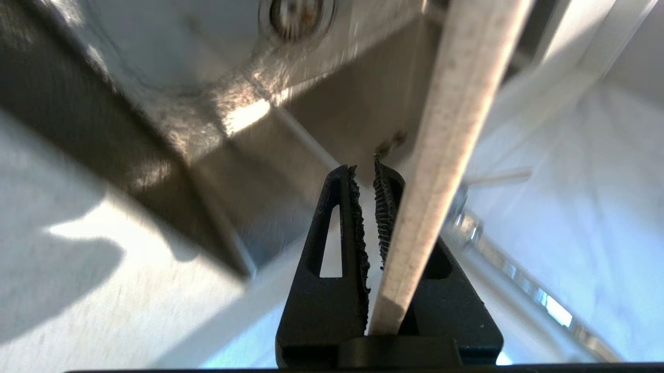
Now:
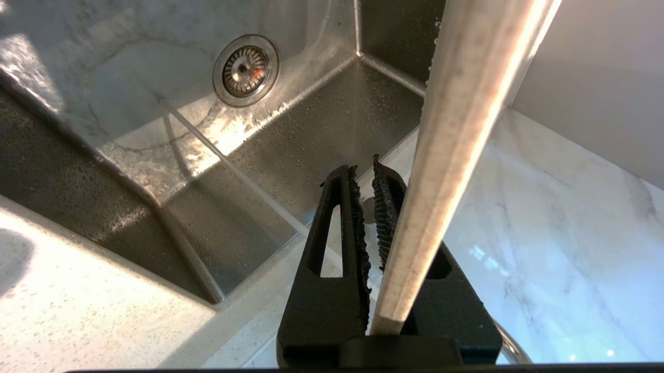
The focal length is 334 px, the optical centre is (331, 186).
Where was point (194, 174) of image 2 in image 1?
[229, 132]
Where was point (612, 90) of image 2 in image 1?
out of view
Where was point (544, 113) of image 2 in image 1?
[650, 84]
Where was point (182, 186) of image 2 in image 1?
[215, 144]
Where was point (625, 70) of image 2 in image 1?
out of view
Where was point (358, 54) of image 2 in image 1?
[423, 5]
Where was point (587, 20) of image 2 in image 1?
out of view
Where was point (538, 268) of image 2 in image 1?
[639, 271]
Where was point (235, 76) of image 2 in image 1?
[284, 14]
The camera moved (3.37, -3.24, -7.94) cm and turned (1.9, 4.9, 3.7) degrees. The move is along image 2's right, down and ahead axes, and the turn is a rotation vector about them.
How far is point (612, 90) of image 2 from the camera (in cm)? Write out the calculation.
In image 1: out of view, so can't triangulate
Depth by eye ≈ 55.0 cm
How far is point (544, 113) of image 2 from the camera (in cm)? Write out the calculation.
In image 1: (650, 84)
Lens distortion: too large to triangulate
Depth by eye ≈ 66.7 cm
